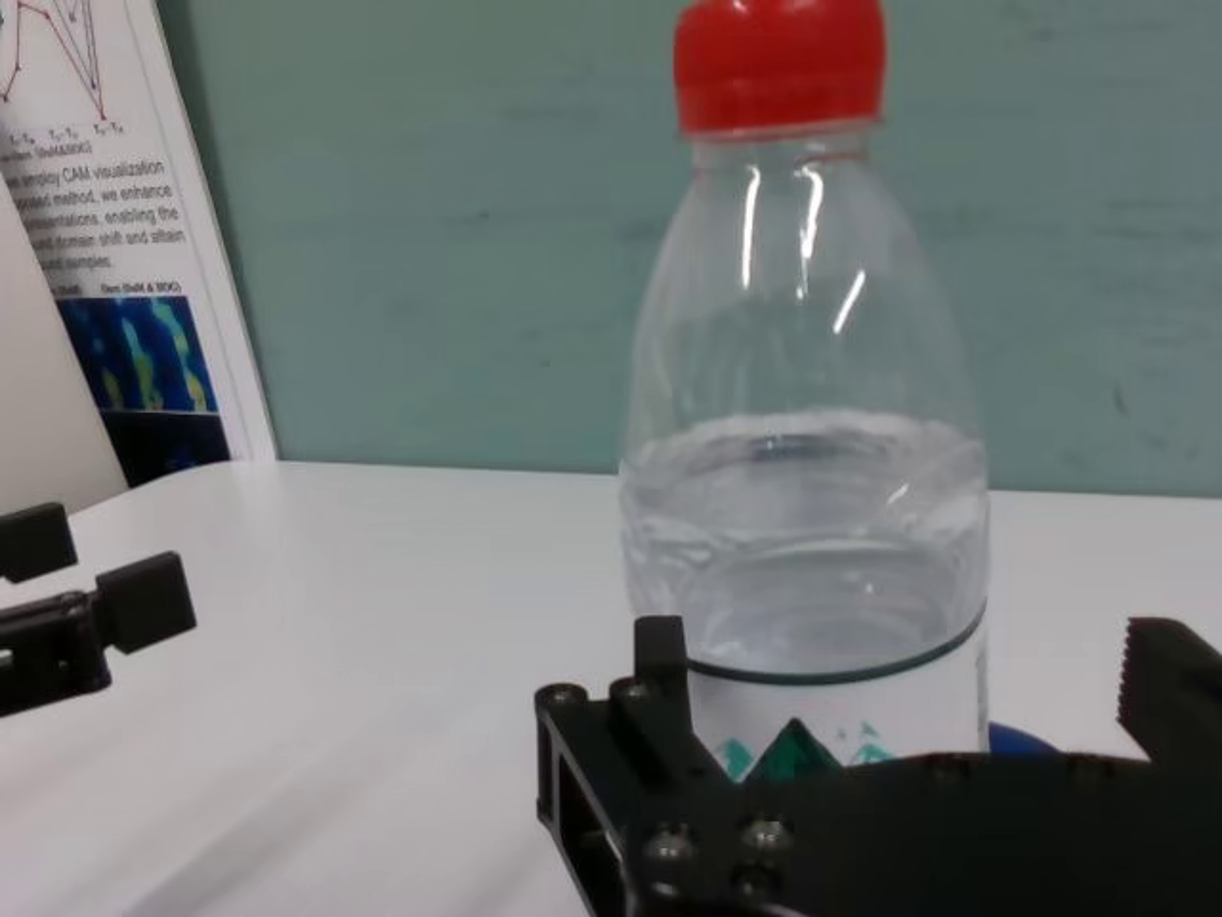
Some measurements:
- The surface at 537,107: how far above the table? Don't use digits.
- nine inches
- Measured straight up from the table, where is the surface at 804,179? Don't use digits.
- eight inches
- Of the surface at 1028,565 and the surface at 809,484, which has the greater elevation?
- the surface at 809,484
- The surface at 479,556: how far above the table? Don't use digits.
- zero inches
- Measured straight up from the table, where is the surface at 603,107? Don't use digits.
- eight inches
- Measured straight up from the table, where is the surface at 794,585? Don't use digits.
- six inches
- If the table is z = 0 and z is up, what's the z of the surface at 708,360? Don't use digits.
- seven inches
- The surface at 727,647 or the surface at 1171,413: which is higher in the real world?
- the surface at 727,647
